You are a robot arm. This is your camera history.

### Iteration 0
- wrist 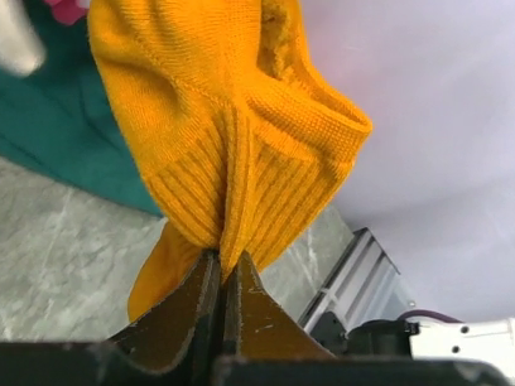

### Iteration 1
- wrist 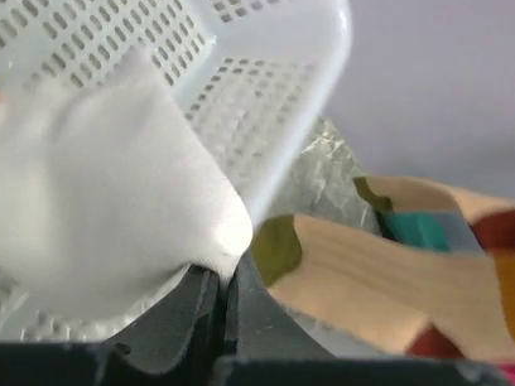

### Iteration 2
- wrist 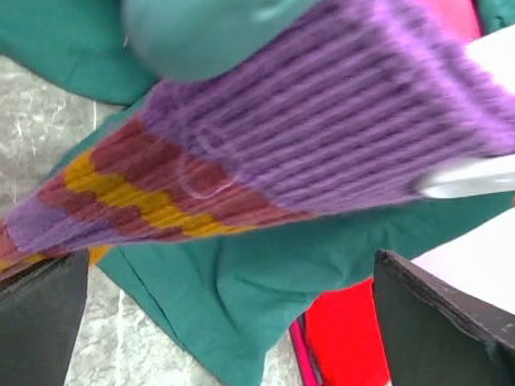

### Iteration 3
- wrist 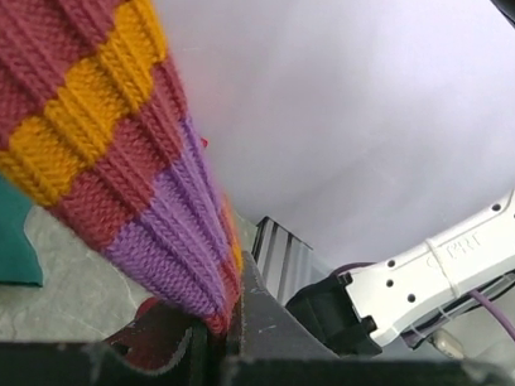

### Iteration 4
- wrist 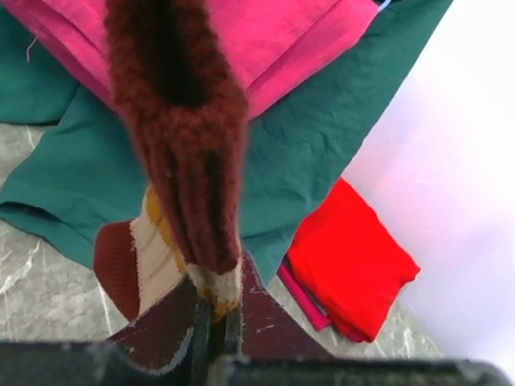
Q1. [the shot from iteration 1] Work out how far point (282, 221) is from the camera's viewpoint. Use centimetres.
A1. I'd estimate 40.0 centimetres.

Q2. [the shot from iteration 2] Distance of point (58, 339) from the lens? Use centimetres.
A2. 12.6 centimetres or so.

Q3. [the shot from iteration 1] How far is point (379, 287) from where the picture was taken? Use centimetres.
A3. 33.8 centimetres, roughly.

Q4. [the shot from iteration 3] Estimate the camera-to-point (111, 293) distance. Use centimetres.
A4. Approximately 47.4 centimetres.

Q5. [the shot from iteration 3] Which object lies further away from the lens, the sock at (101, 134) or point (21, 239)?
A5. Point (21, 239) sits farther back.

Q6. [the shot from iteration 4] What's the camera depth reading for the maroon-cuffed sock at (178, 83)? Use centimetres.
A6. Roughly 6.5 centimetres.

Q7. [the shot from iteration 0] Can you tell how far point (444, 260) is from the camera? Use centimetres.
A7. 72.7 centimetres.

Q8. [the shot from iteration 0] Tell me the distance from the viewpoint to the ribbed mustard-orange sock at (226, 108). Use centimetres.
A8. It's about 12.5 centimetres away.

